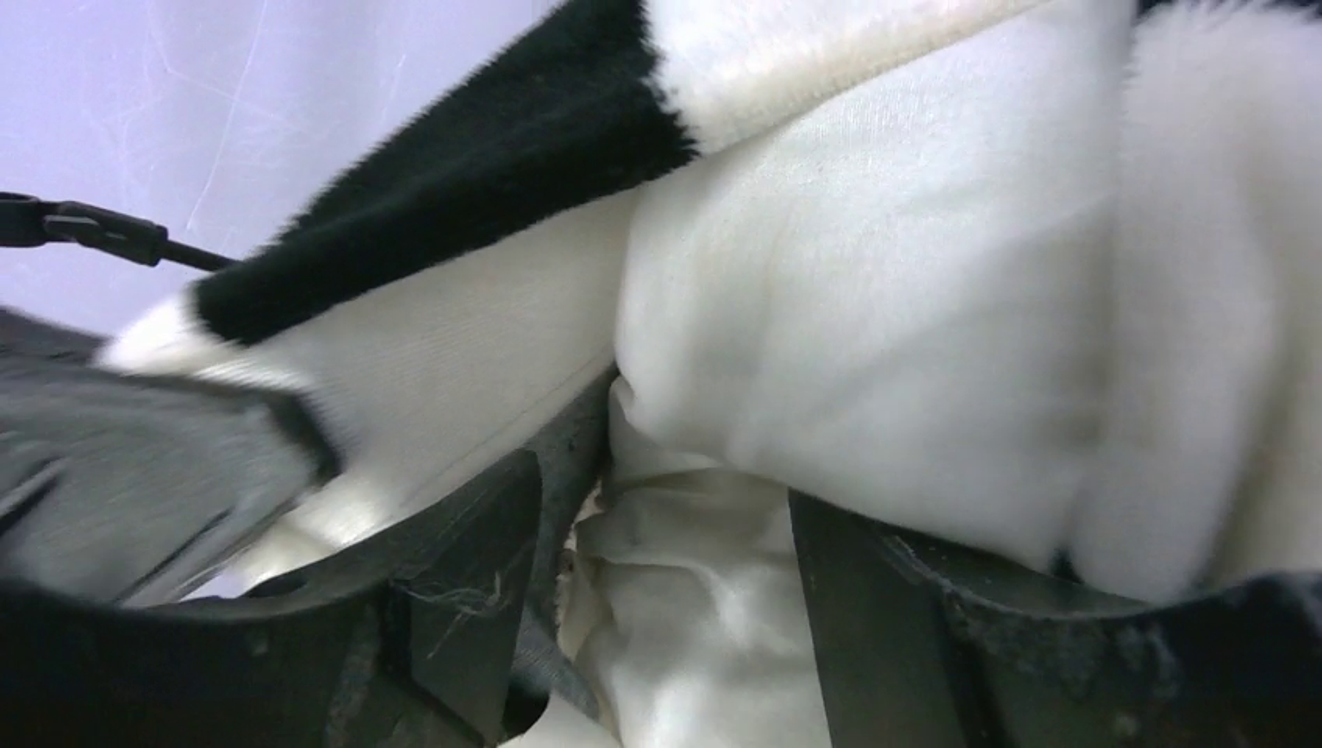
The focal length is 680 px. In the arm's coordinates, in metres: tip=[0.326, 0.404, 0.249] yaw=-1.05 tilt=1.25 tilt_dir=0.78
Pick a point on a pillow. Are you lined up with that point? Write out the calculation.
Pillow: at (875, 312)
Spot straight below the gripper: (663, 464)
Error right in the picture ≈ 0.063 m
Error up in the picture ≈ 0.009 m
Picture right, in the arm's axes = (cos(yaw), sin(yaw)) = (cos(-1.05), sin(-1.05)) = (0.498, -0.867)
Picture up, in the arm's axes = (-sin(yaw), cos(yaw)) = (0.867, 0.498)
Move = error right × picture right + error up × picture up = 0.063 × (0.498, -0.867) + 0.009 × (0.867, 0.498) = (0.039, -0.050) m
Target = tip + move = (0.326, 0.404) + (0.039, -0.050) = (0.365, 0.354) m
Length of the move = √(0.039² + (-0.050)²) = 0.063 m
Lined up (within 0.02 m)? 0.063 ≥ 0.02, so no
